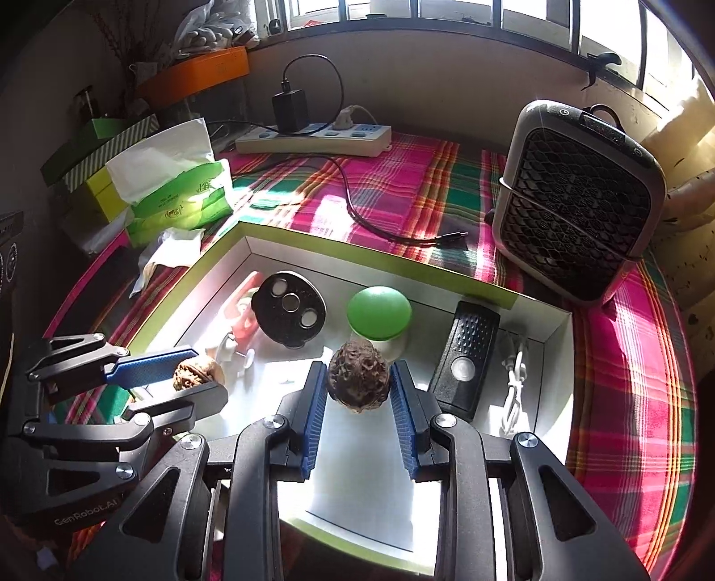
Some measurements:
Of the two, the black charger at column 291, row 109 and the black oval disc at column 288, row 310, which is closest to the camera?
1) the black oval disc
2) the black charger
1) the black oval disc
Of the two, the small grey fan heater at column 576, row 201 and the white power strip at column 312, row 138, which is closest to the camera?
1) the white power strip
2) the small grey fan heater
2) the small grey fan heater
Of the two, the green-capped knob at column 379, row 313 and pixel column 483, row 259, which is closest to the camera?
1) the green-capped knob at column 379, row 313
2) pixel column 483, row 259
1) the green-capped knob at column 379, row 313
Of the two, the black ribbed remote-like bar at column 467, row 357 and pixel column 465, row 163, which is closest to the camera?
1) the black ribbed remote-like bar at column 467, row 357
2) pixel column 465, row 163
1) the black ribbed remote-like bar at column 467, row 357
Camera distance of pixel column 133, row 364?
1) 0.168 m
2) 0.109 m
2) 0.109 m
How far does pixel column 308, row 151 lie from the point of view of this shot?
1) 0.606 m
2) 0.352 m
2) 0.352 m
